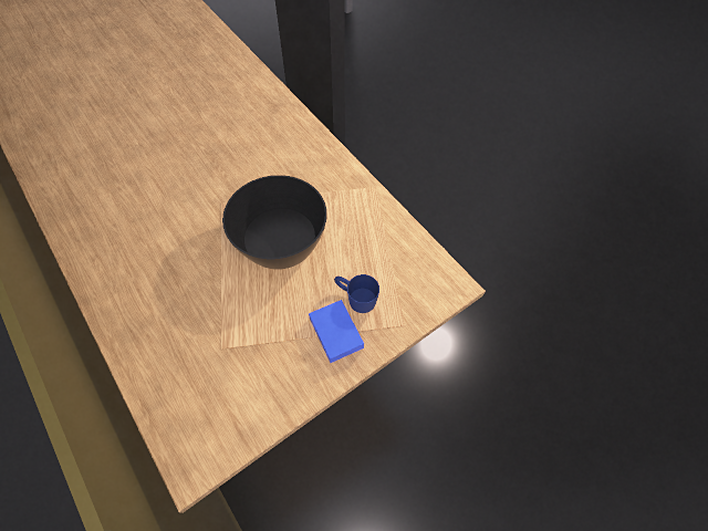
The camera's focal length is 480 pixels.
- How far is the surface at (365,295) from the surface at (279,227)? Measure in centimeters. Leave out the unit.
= 28.4
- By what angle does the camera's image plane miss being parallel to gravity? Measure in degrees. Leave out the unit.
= 60
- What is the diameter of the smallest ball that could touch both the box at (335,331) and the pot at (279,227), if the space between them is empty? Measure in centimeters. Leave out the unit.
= 12.3
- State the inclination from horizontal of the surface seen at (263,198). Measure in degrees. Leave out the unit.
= 71
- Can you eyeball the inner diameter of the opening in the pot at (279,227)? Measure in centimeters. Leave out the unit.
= 22.9
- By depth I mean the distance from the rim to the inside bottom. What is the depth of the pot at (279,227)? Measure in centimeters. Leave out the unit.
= 9.1
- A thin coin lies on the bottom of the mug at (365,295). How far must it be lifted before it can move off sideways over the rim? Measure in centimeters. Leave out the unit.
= 5.6
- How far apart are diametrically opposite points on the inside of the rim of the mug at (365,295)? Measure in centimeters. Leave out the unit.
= 6.8
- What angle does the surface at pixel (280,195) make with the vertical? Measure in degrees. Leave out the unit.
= 19
